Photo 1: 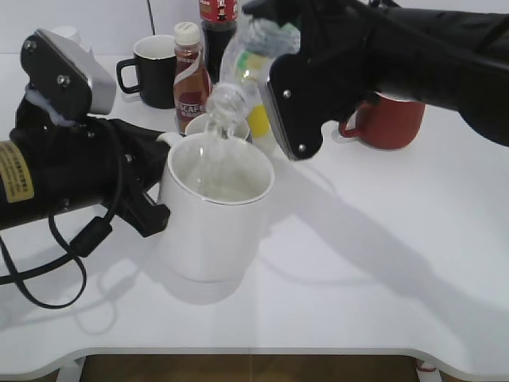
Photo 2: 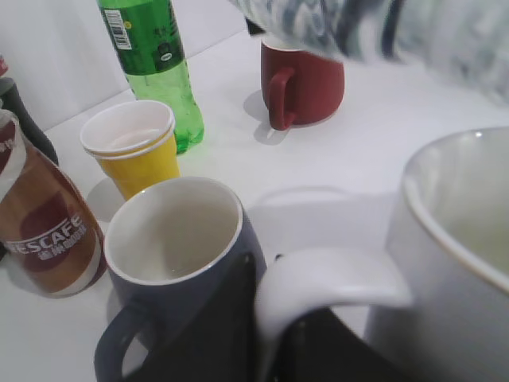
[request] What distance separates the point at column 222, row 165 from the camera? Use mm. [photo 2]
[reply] 391 millimeters
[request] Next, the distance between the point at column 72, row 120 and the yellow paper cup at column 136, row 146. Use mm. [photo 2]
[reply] 262 millimeters
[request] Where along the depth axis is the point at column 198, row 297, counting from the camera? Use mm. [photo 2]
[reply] 194 millimeters
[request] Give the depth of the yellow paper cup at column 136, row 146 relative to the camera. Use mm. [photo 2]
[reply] 286 millimeters
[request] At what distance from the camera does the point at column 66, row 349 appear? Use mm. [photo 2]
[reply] 256 millimeters
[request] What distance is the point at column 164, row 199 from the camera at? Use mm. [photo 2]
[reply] 249 millimeters
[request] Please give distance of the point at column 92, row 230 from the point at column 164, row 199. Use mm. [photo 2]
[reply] 73 millimeters
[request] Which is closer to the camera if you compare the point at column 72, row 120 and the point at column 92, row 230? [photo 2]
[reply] The point at column 92, row 230
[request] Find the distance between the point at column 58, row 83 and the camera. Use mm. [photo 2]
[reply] 481 millimeters
